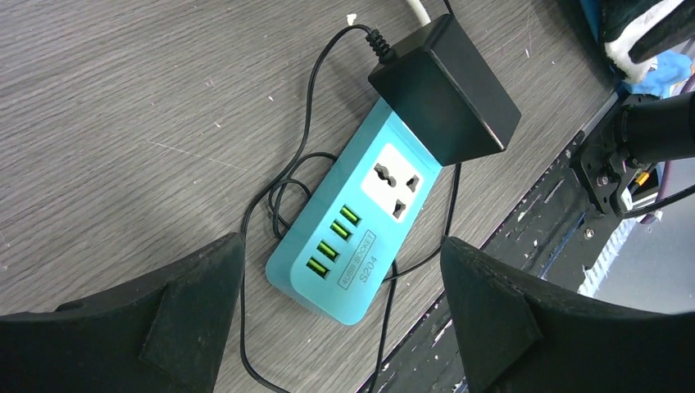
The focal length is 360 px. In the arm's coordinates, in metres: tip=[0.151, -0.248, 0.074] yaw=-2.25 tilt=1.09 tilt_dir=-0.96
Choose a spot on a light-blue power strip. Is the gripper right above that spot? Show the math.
Light-blue power strip: at (331, 258)
Where the gripper would land: (318, 242)
Offset right in the picture: about 0.008 m
Offset up in the picture: about -0.008 m
Picture right, in the arm's axes = (cos(yaw), sin(yaw)) = (cos(-2.25), sin(-2.25)) = (-0.628, -0.778)
Picture up, in the arm's axes = (-sin(yaw), cos(yaw)) = (0.778, -0.628)
Move = offset right * picture right + offset up * picture up = 0.008 * (-0.628, -0.778) + (-0.008) * (0.778, -0.628) = (-0.011, -0.001) m
Target = tip + move = (0.151, -0.248) + (-0.011, -0.001) = (0.140, -0.249) m
Distance to move = sqrt((-0.011)^2 + (-0.001)^2) = 0.011 m
Lined up (within 0.02 m)? 0.011 < 0.02, so yes
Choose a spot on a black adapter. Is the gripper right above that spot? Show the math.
Black adapter: at (438, 85)
Where the gripper would land: (318, 242)
Offset right in the picture: about 0.045 m
Offset up in the picture: about 0.075 m
Picture right, in the arm's axes = (cos(yaw), sin(yaw)) = (cos(-2.25), sin(-2.25)) = (-0.628, -0.778)
Picture up, in the arm's axes = (-sin(yaw), cos(yaw)) = (0.778, -0.628)
Move = offset right * picture right + offset up * picture up = 0.045 * (-0.628, -0.778) + 0.075 * (0.778, -0.628) = (0.030, -0.082) m
Target = tip + move = (0.151, -0.248) + (0.030, -0.082) = (0.181, -0.330) m
Distance to move = sqrt(0.030^2 + (-0.082)^2) = 0.087 m
Lined up (within 0.02 m)? 0.087 >= 0.02, so no
